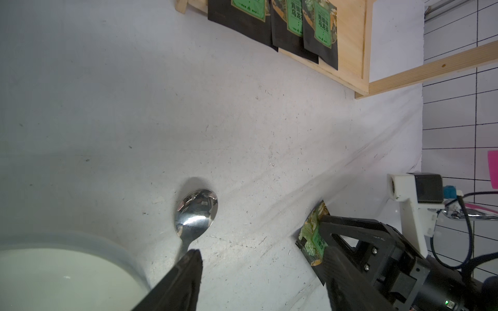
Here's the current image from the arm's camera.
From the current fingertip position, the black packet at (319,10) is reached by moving 3.1 in right, 5.7 in up and 8.7 in forward.
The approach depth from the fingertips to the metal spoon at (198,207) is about 2.1 in.
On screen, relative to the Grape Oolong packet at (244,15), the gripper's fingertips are lower.
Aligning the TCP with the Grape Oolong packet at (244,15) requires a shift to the left.
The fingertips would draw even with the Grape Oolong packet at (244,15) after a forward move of 5.7 in.
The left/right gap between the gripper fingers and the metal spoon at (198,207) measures 2.0 in left.
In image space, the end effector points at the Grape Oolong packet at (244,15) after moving up.
